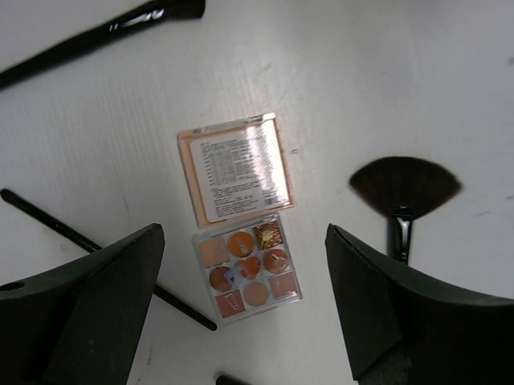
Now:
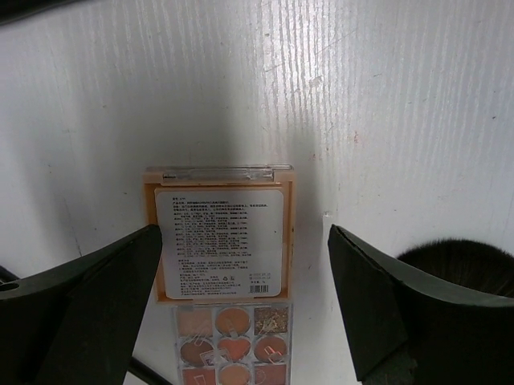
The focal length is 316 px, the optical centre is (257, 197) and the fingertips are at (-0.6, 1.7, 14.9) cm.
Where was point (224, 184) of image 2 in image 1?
[232, 128]
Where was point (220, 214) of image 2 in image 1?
[234, 149]
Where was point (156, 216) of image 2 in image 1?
[191, 159]
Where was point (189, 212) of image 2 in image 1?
[213, 152]
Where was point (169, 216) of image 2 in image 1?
[200, 158]
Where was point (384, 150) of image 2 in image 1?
[322, 102]
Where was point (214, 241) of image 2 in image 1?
[233, 170]
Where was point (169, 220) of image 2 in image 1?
[201, 160]
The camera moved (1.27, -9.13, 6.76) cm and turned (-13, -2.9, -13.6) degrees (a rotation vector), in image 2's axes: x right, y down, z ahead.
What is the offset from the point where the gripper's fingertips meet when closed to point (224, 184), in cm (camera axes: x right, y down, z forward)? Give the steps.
Same point in image 1: (232, 128)
Lens distortion: small
Without the rotation = (232, 128) rotated by (13, 2.9, 13.6) degrees = (274, 46)
Shift in y = 46 - 184 = -138 px
Pixels from centre = 46 - 197 = -151 px
Depth = (focal length × move down - pixels from centre × move ahead) / shift = (316 × (-9.13) - (-151) × 6.76) / (-138) = (-2885.08 - (-1020.76)) / (-138) = -1864.32 / (-138) = 13.5 cm
Right of the camera = (x - centre x) × depth / focal length = (224 - 257) × 13.5 / 316 = -1.4 cm
Down from the camera = (y - centre y) × depth / focal length = (184 - 197) × 13.5 / 316 = -0.6 cm
Offset = (right, down, depth) - fingertips = (-1.4, -0.6, 13.5) - (-0.6, 1.7, 14.9) = (-0.8, -2.3, -1.4) cm
Between the fingers? no
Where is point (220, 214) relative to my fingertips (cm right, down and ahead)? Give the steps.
Same point in image 1: (234, 149)
Lens distortion: small
Without the rotation = (234, 149) rotated by (13, 2.9, 13.6) degrees = (271, 70)
Shift in y = 70 - 214 = -144 px
Pixels from centre = 70 - 197 = -127 px
Depth = (focal length × move down - pixels from centre × move ahead) / shift = (316 × (-9.13) - (-127) × 6.76) / (-144) = (-2885.08 - (-858.52)) / (-144) = -2026.56 / (-144) = 14.1 cm
Right of the camera = (x - centre x) × depth / focal length = (220 - 257) × 14.1 / 316 = -1.7 cm
Down from the camera = (y - centre y) × depth / focal length = (214 - 197) × 14.1 / 316 = 0.8 cm
Offset = (right, down, depth) - fingertips = (-1.7, 0.8, 14.1) - (-0.6, 1.7, 14.9) = (-1.1, -0.9, -0.8) cm
Between the fingers? maybe
